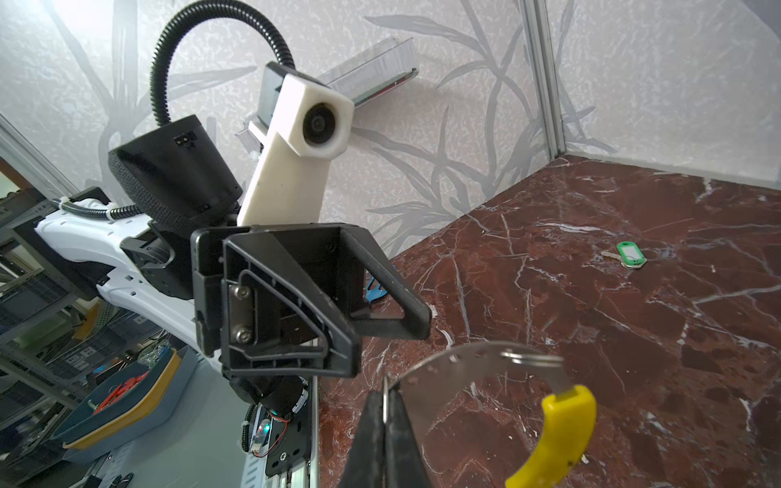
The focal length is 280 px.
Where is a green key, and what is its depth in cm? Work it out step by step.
Location: (629, 255)
Edge pixels: (622, 241), (638, 268)
Apparent size = √((638 − 622)² + (268 − 241)²) = 31 px
True size ≈ 4.5 cm
Depth = focal length × true size ÷ apparent size = 280 × 4.5 ÷ 31 = 40.6 cm
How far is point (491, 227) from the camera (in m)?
0.593
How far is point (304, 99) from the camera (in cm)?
13.3
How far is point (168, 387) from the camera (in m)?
0.624
